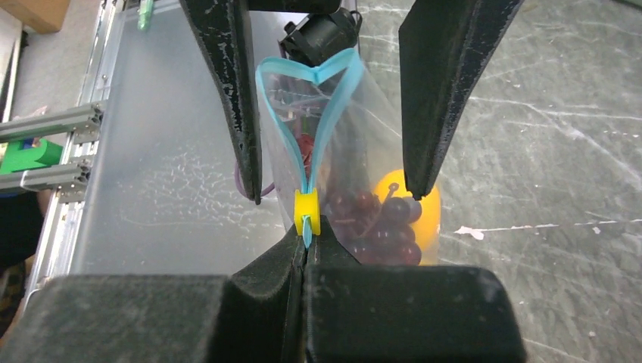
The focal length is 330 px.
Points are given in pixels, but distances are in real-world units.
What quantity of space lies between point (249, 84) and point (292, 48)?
32.3cm

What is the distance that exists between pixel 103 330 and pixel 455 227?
422 mm

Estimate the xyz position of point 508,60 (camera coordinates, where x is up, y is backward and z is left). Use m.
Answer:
(0.169, -0.459, -0.256)

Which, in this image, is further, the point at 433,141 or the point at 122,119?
the point at 122,119

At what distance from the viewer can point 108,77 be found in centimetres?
66.9

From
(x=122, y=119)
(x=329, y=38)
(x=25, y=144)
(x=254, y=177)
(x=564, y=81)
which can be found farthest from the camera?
(x=25, y=144)

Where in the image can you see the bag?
[363, 128]

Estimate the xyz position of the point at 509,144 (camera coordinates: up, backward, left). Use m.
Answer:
(0.046, -0.423, -0.236)

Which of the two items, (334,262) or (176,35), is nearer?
(334,262)

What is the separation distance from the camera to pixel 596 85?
0.418 m

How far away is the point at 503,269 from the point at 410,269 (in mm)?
410

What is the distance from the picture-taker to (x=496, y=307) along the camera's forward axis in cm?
3.2

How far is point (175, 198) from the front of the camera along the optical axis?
20.85 inches

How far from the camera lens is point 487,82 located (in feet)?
1.500

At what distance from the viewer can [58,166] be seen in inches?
23.35

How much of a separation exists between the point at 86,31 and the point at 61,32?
9.36 inches

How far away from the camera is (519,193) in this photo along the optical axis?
15.83 inches

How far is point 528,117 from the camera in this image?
0.427m
